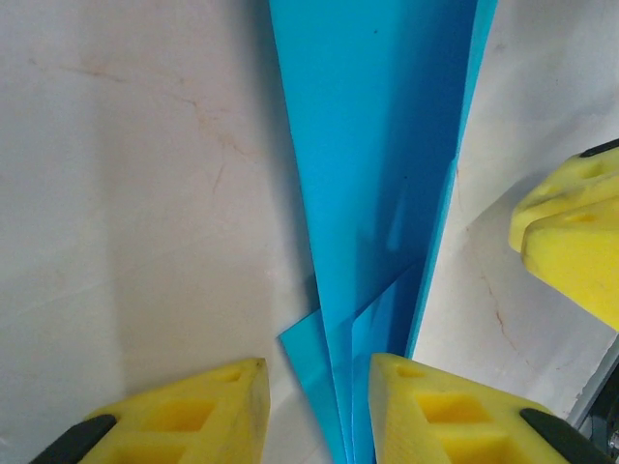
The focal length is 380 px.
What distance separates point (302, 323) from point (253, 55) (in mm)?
64

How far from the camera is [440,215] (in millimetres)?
120

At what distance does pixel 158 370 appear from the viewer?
0.079 m

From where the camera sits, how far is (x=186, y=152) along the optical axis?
75 millimetres

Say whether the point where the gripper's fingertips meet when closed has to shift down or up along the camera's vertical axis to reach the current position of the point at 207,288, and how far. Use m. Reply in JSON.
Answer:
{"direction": "up", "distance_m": 0.023}

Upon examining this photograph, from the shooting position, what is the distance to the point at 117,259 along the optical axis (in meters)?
0.071

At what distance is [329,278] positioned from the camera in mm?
98

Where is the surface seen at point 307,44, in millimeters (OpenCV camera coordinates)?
(-1, -41, 84)

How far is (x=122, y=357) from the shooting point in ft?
0.243

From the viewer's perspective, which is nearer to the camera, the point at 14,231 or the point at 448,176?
the point at 14,231

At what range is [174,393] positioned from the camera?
0.236 feet

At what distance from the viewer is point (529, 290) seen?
0.576 ft

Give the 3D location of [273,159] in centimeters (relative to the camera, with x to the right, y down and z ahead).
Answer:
(-0.8, -1.6, 8.6)

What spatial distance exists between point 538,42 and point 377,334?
12.8 cm

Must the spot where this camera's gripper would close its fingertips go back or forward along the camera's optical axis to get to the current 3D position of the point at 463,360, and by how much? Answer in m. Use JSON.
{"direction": "forward", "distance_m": 0.057}

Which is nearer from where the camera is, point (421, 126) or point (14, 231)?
point (14, 231)

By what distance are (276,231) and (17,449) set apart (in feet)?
0.204

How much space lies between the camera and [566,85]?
16.4cm

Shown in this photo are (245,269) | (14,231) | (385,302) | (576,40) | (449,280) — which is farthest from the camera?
(576,40)

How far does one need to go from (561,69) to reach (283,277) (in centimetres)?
15.3

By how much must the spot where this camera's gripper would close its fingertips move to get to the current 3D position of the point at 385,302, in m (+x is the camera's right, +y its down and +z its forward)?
(0.020, -0.014, 0.018)

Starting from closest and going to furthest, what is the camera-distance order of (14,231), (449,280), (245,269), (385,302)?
(14,231), (245,269), (385,302), (449,280)

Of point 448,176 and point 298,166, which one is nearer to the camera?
point 298,166

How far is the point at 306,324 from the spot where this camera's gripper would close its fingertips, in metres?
0.012

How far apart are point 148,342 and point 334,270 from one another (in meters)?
0.046

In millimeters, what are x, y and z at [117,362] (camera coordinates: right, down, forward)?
(-38, 25, 74)

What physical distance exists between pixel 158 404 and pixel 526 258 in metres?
0.102
